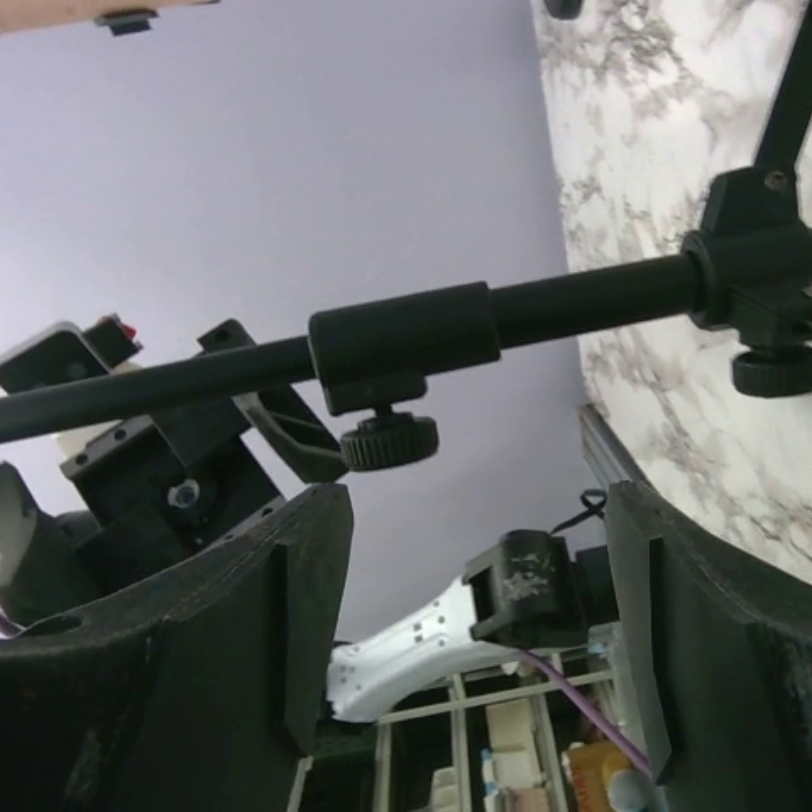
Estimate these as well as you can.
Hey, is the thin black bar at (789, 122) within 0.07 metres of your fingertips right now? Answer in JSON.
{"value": false}
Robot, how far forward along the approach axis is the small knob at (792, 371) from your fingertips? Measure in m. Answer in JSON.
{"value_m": 0.02}
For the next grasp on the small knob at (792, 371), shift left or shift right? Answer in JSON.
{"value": "right"}
